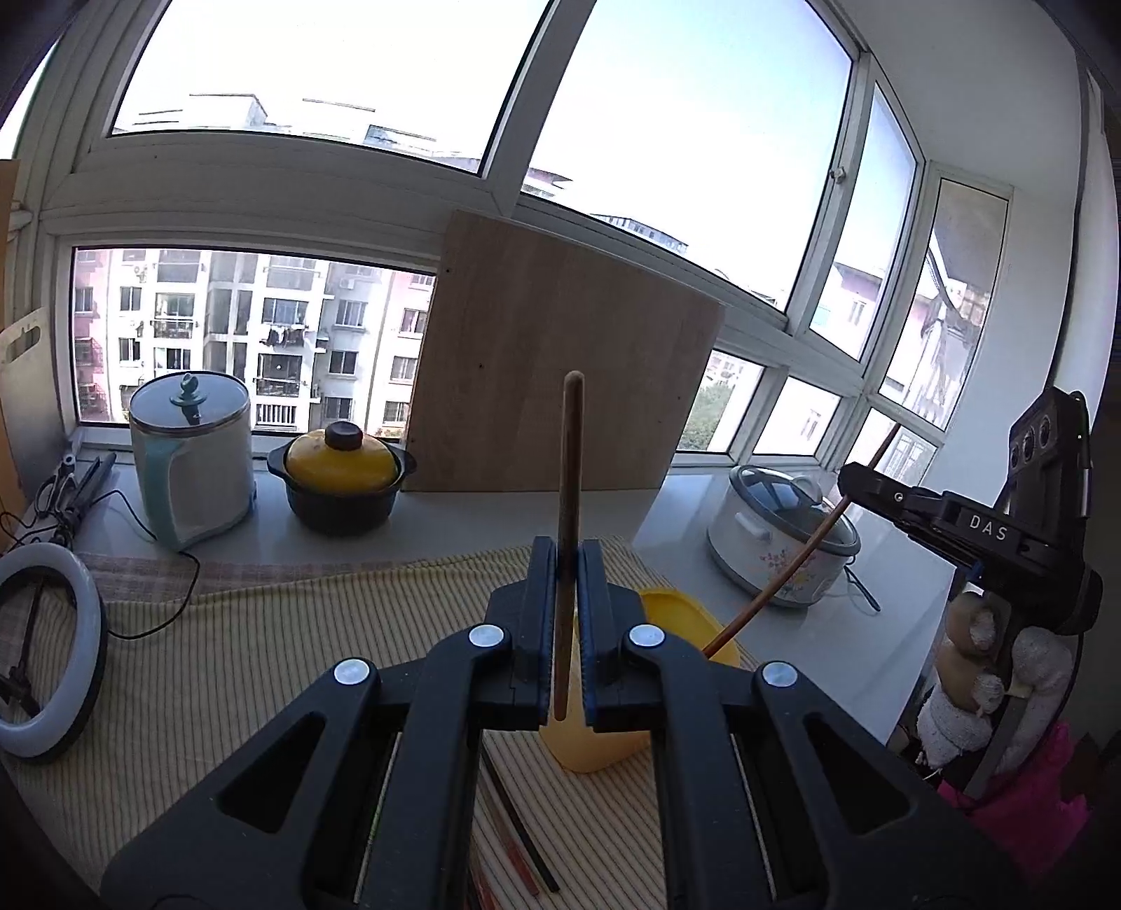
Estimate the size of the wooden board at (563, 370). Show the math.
Actual size ≈ 40.5 cm
Edge pixels: (537, 490), (590, 248)
Size in pixels = √((590 - 537)² + (490 - 248)²) = 248 px
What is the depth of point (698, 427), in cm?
109.1
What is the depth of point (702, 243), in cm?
81.3
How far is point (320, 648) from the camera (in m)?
0.33
